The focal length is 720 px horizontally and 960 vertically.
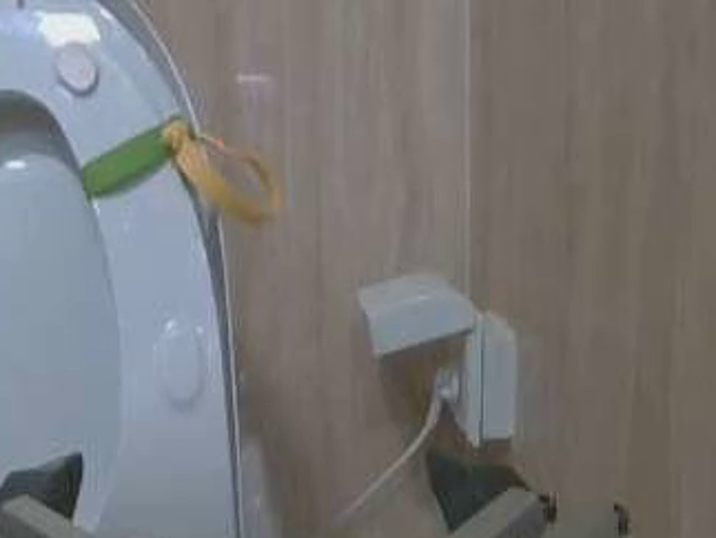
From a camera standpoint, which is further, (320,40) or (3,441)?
(320,40)

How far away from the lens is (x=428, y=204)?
93.1 centimetres

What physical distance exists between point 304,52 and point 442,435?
38.7cm

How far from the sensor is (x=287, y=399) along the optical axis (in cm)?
91.7

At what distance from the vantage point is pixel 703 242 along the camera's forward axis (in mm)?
511

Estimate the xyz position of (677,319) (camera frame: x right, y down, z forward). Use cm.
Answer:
(21.3, 2.6, 54.2)

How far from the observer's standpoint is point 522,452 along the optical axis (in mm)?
794

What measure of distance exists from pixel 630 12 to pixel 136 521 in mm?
469

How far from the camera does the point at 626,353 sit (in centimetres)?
60.4

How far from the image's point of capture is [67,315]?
60.2cm

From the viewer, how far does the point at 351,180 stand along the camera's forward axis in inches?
36.08

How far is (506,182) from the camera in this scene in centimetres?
82.4

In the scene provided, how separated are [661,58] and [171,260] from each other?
37.3 cm

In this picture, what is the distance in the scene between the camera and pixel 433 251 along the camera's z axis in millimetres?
934

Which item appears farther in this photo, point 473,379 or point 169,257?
point 473,379

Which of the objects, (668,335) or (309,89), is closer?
(668,335)

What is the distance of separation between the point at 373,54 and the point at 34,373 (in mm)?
510

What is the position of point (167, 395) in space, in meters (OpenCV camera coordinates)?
(-0.148, 0.072, 0.538)

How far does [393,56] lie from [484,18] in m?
0.112

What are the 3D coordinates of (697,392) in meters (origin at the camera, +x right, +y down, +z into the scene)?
(0.218, 0.061, 0.524)

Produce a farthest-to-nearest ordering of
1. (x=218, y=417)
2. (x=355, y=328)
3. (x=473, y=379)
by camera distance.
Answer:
(x=355, y=328) > (x=473, y=379) > (x=218, y=417)

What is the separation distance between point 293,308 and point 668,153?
0.482m

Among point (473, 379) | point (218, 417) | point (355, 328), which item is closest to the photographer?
point (218, 417)
